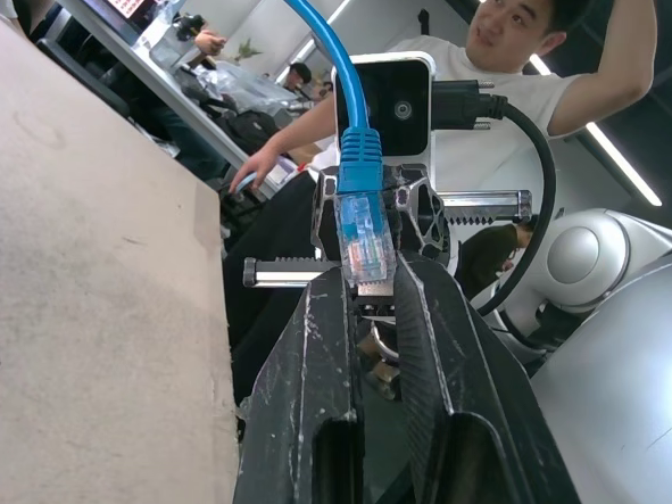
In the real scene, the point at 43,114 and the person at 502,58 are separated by 0.887 metres, point to point.
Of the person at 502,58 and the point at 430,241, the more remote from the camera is the person at 502,58.
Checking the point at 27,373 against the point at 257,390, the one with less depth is the point at 257,390.
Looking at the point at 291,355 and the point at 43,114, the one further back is the point at 43,114.
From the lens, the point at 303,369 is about 0.065 metres away.
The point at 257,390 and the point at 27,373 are 0.224 metres apart.
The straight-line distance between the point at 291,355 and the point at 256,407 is 0.009 metres.
